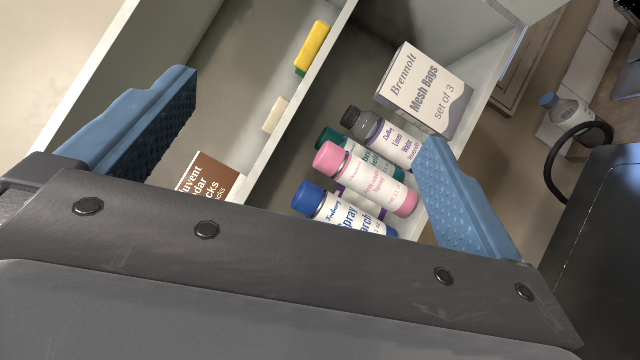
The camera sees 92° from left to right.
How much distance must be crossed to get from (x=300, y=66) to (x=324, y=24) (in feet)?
0.27

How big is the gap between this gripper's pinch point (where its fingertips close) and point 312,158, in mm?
656

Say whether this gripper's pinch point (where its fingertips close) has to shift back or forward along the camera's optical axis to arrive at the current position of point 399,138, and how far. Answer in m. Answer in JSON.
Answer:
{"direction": "forward", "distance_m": 0.422}

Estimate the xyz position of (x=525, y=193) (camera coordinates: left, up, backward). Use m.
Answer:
(-0.632, -0.042, -0.954)

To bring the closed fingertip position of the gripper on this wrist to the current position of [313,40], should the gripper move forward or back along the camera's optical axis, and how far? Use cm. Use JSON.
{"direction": "forward", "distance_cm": 39.5}

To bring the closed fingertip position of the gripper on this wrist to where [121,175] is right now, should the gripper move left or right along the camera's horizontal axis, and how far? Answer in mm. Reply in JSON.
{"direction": "left", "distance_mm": 52}

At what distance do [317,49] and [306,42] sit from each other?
0.02m

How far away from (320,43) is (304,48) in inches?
1.17

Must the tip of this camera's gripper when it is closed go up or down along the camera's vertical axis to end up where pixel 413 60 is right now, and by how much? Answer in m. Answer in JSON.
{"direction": "up", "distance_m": 0.197}

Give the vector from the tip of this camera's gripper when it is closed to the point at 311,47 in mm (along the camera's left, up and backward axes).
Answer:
(13, 207, -401)

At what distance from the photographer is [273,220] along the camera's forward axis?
0.214 feet

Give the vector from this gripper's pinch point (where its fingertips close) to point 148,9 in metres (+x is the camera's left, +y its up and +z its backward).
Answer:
(0.267, 0.240, -0.337)

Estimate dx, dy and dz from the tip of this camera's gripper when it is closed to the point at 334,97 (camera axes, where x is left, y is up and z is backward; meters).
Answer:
(-0.041, 0.189, -0.665)

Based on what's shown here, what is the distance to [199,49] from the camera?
2.442 ft

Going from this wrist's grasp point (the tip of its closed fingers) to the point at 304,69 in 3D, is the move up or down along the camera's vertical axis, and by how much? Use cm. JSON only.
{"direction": "up", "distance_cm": 17.5}

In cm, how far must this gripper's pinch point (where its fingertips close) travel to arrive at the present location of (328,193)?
41.4

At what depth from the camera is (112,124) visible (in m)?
0.09

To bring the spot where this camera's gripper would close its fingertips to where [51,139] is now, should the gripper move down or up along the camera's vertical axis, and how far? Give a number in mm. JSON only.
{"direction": "up", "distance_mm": 29}

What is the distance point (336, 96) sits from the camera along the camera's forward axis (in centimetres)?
81.6

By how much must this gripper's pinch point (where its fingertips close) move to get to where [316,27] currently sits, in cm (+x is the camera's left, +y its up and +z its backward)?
(0.4, 23.5, -38.4)
